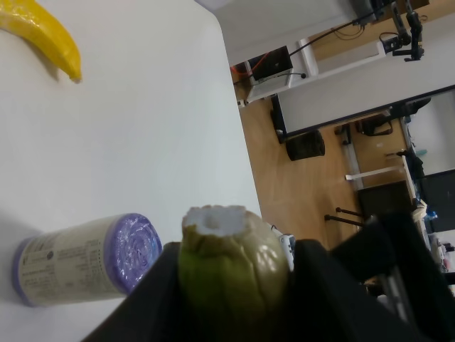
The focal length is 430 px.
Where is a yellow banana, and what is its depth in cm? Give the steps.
Location: (43, 32)
Endpoints: (32, 49), (58, 20)
Apparent size = sqrt((58 - 32)^2 + (49 - 20)^2) = 39 px
Real size: about 4.0 cm
Distance = focal length * real size / apparent size = 430 * 4.0 / 39 = 44.1 cm
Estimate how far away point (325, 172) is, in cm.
545.8
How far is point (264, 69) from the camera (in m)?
3.518
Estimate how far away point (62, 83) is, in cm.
47.7
